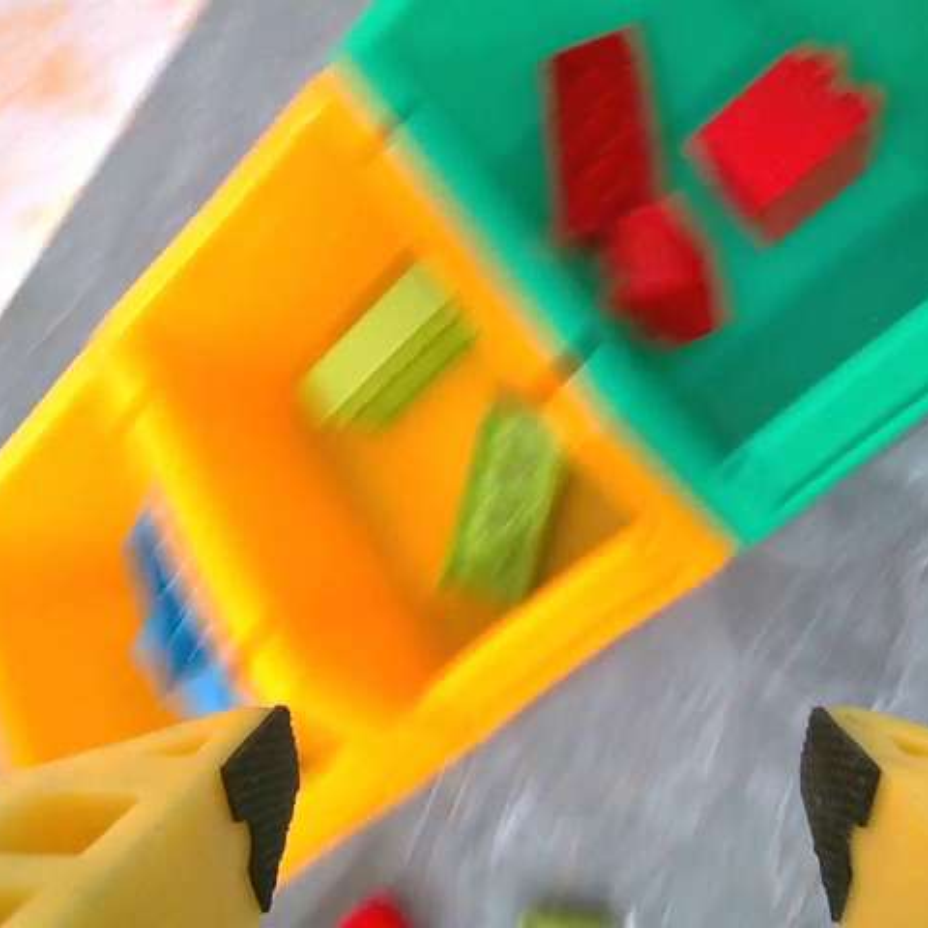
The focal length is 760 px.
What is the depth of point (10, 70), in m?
0.350
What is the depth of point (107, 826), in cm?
6.9
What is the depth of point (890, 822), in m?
0.072
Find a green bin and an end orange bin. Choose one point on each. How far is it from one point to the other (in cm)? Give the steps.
Green bin: pixel (925, 329), depth ~ 18.3 cm
End orange bin: pixel (16, 580), depth ~ 29.3 cm
Offset in the image plane ~ 31.0 cm
Depth offset = 29.3 - 18.3 = 11.0 cm
Distance = sqrt(offset in the image plane**2 + depth offset**2) = sqrt(31.0**2 + 11.0**2) = 32.9 cm
